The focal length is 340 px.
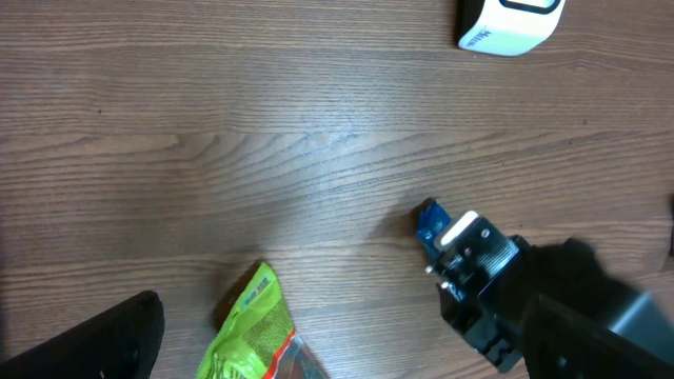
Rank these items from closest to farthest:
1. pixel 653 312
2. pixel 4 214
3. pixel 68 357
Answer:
pixel 68 357, pixel 653 312, pixel 4 214

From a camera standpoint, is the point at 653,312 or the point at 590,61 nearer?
the point at 653,312

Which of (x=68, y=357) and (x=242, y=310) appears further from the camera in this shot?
(x=242, y=310)

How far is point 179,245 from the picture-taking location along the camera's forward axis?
34.5 cm

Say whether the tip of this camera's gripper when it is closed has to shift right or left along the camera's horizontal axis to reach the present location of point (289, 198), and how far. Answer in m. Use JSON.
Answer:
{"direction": "left", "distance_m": 0.052}

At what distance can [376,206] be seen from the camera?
1.276 ft

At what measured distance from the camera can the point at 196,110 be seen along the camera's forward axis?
342mm

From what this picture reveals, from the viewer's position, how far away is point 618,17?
0.448 metres

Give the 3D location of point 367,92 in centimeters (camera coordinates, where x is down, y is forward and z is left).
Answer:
(-10.9, 37.9, -3.1)

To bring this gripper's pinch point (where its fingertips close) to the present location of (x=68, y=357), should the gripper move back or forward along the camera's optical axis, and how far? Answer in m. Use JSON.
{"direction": "back", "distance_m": 0.032}

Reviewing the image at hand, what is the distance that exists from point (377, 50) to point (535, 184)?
26.2 centimetres

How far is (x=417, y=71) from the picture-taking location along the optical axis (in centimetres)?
39.1

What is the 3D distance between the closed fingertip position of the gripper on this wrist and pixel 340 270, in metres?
0.294

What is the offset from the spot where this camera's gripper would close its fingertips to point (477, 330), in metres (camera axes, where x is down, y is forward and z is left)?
(0.083, 0.188, -0.117)

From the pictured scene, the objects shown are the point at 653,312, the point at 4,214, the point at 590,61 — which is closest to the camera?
the point at 653,312

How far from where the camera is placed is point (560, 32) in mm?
430

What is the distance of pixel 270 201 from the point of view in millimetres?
362

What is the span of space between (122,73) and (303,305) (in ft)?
0.979

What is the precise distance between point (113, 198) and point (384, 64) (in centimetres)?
31.3

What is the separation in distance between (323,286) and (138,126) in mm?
251

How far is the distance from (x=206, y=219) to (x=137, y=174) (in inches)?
3.11

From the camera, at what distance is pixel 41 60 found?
0.311m

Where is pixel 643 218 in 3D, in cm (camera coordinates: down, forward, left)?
(4.0, 47.6, -42.9)

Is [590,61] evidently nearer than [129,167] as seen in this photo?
No

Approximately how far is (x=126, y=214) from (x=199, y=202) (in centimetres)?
6.9

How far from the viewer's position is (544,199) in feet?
1.437

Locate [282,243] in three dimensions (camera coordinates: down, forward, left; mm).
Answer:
(57, 368, 60)
